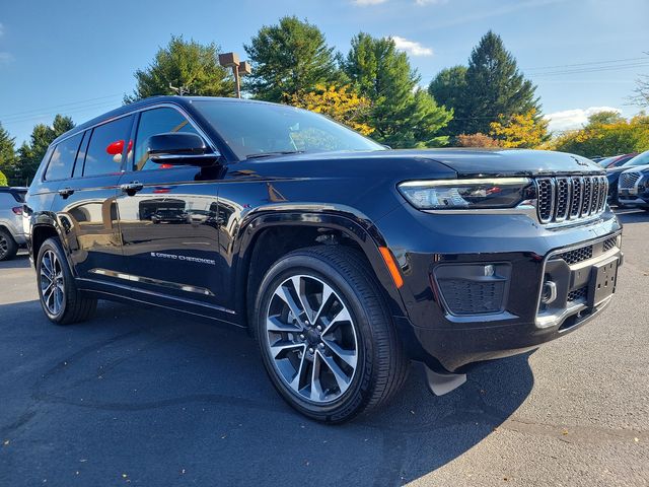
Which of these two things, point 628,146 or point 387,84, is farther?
point 387,84

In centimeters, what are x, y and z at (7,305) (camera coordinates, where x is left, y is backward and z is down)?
(379, -588, 75)

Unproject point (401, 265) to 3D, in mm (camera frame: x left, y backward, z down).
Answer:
(-324, -2080, 92)

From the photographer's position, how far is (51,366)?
11.9 feet

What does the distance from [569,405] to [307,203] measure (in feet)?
5.68

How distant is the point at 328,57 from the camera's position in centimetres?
3903

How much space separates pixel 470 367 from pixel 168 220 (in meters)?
2.02

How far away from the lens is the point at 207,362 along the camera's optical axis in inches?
138

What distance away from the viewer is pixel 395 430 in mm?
2432

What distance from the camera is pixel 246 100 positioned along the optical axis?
143 inches

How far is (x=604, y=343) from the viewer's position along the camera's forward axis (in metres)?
3.45

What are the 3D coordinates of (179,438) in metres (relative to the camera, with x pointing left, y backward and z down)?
(0.72, -2.46, 0.98)

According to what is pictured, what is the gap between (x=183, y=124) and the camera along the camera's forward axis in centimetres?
324

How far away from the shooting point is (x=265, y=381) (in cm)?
311

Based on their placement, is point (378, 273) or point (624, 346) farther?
point (624, 346)

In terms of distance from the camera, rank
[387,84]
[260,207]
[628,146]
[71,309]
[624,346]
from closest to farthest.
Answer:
1. [260,207]
2. [624,346]
3. [71,309]
4. [628,146]
5. [387,84]

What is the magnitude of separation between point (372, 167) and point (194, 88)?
134 ft

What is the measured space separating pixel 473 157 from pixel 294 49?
3787cm

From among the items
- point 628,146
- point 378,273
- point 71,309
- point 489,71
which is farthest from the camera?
point 489,71

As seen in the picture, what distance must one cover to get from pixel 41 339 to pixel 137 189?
1946mm

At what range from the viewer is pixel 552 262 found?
209cm

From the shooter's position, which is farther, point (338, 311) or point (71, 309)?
point (71, 309)

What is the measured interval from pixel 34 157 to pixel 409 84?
5564 cm
